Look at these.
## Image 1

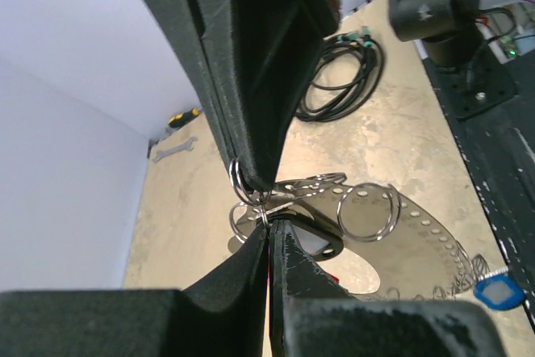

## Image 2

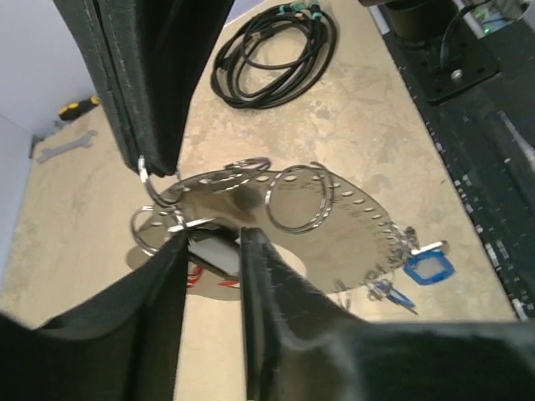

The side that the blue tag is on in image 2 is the right.
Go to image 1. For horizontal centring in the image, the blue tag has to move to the left.
